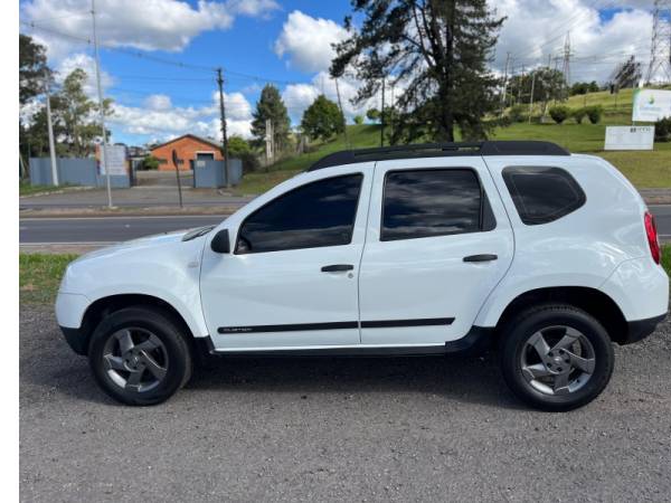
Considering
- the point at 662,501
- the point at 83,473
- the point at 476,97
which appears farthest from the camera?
the point at 476,97

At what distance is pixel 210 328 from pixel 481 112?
28.2 meters

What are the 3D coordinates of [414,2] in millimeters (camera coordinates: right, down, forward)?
(4322, -13631, 28800)

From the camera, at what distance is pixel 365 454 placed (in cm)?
308

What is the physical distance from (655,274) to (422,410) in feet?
5.91

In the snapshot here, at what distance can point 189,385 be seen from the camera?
163 inches

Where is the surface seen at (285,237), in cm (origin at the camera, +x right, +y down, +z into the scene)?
(-34, -10, 363)

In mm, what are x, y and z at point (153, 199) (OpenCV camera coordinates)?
(-10323, -2959, 30440)

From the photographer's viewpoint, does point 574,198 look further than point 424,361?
No

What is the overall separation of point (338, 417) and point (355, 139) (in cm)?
6938

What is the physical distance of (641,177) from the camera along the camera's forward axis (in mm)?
27294

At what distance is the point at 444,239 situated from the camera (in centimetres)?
347

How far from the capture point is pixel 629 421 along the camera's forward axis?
131 inches

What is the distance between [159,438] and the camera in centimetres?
338

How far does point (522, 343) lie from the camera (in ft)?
11.4

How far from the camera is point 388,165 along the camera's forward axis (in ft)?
12.0

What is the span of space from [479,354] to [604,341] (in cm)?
81

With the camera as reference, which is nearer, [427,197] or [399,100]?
[427,197]

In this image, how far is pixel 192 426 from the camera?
3519 millimetres

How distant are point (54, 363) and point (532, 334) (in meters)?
4.03

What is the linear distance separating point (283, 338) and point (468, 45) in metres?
28.4

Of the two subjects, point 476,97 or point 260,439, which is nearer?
point 260,439

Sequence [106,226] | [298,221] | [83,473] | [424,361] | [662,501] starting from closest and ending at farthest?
[662,501] < [83,473] < [298,221] < [424,361] < [106,226]
